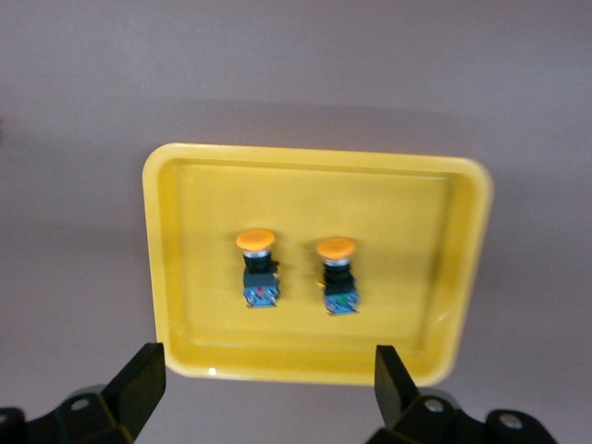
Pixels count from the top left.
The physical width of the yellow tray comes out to 334 millimetres.
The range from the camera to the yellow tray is 376 millimetres.
